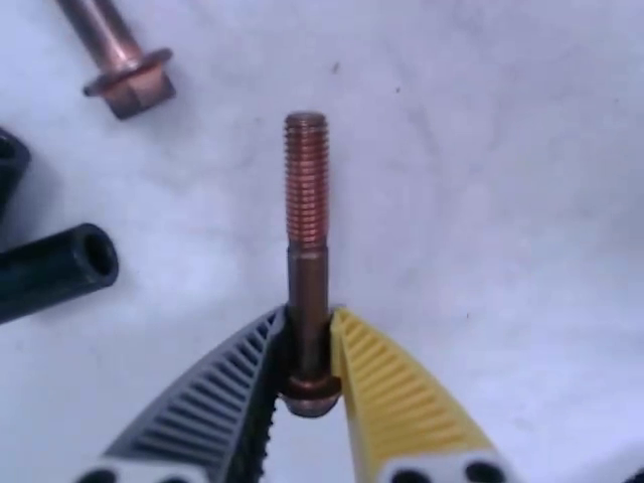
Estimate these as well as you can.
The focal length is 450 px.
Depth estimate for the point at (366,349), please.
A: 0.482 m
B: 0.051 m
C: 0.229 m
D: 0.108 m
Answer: D
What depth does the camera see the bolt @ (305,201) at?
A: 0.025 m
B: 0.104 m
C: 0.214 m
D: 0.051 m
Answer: B
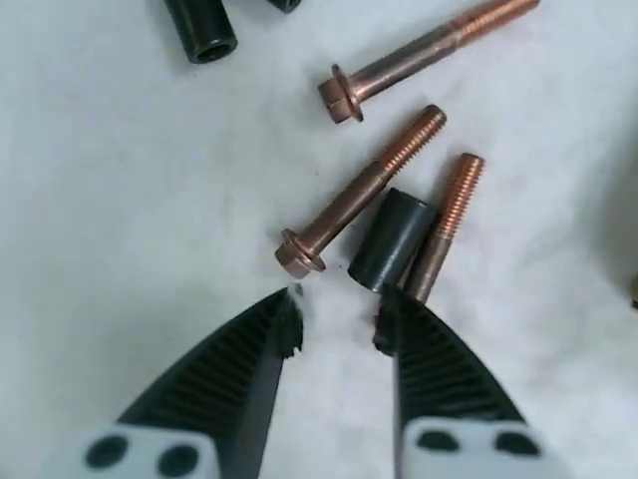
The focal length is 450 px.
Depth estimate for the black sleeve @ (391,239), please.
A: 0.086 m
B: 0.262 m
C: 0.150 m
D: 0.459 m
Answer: C
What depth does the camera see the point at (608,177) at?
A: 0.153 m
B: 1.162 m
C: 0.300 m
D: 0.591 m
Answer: A
